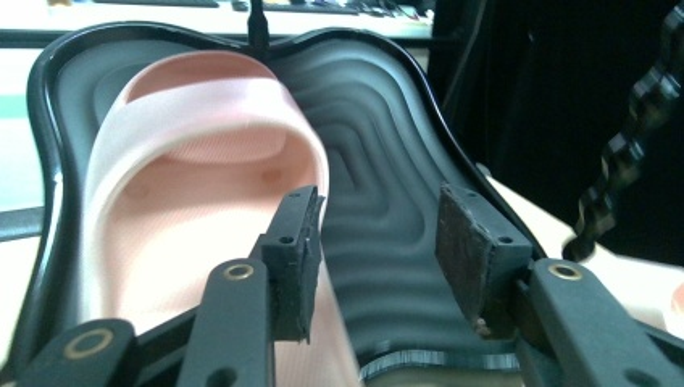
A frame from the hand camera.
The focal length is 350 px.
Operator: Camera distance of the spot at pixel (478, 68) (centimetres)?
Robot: about 124.1 centimetres
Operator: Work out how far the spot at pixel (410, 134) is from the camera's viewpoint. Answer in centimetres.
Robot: about 28.1 centimetres
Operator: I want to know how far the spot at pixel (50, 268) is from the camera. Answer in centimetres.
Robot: about 15.9 centimetres
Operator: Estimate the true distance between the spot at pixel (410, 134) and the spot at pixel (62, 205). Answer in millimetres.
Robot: about 230 millimetres
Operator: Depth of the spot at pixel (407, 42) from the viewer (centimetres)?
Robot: about 117.2 centimetres
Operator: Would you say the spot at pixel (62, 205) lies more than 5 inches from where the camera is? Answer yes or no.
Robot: yes
